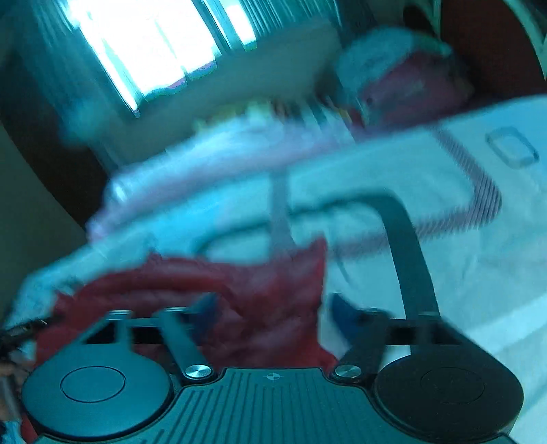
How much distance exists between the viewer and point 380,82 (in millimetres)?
755

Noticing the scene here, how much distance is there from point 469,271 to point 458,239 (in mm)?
31

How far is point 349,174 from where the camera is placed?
0.904 feet

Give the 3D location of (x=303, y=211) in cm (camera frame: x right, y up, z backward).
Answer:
(3.1, 2.6, -26.6)

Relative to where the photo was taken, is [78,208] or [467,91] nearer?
[467,91]

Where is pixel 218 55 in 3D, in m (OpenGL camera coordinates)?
(-0.338, 1.108, -1.242)

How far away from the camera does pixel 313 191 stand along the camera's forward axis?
0.921 ft

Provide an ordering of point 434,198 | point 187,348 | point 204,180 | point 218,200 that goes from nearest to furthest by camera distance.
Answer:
point 187,348 < point 434,198 < point 218,200 < point 204,180

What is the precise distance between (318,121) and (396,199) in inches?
35.17

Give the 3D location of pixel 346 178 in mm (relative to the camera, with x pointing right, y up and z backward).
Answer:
(81, 66, -273)

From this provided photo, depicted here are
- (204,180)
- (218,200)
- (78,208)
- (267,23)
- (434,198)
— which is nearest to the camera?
(434,198)

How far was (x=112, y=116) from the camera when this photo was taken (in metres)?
1.42

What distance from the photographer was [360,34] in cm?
103.1

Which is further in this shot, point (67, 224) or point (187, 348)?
point (67, 224)

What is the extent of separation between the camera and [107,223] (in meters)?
0.56

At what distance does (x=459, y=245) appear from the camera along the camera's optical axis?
164 millimetres

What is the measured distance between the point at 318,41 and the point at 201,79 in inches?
29.50

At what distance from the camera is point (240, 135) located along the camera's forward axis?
0.58 meters

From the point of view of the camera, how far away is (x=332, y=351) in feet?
0.47

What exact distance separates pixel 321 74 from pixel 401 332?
5.206 ft

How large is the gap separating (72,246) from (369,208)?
8.951ft

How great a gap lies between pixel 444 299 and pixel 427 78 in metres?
0.93

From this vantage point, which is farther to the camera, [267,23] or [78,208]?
[78,208]
